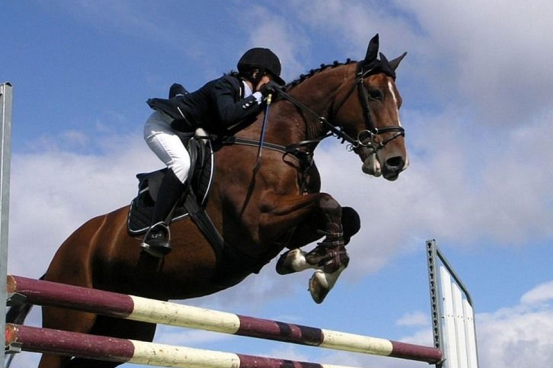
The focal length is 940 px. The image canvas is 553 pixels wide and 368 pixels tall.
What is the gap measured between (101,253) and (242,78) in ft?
4.69

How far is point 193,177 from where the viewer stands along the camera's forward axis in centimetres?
577

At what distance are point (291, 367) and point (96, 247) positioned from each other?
1647 millimetres

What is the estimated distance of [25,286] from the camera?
3.76 meters

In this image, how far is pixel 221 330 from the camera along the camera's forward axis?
15.5ft

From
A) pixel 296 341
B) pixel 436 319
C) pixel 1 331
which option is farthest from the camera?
pixel 436 319

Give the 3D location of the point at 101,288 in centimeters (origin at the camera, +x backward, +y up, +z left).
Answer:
(-603, -67, 112)

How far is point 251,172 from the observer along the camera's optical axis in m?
5.56

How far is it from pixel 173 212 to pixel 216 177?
34cm

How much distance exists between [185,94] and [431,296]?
2189mm

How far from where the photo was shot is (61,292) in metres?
3.91

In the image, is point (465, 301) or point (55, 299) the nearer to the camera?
point (55, 299)

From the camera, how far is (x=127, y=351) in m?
4.15

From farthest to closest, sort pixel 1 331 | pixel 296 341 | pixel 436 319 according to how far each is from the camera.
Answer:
1. pixel 436 319
2. pixel 296 341
3. pixel 1 331

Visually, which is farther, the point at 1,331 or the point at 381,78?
the point at 381,78

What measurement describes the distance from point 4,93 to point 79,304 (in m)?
0.94

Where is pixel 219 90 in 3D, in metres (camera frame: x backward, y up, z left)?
(-5.71, 0.57, 0.35)

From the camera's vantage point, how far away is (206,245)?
221 inches

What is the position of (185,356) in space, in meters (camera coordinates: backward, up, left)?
(-4.45, -0.82, 0.43)

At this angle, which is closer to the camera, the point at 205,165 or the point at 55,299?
the point at 55,299

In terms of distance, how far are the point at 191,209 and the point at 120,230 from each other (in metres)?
0.56

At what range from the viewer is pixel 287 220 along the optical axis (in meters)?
5.26

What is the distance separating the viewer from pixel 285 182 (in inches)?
217
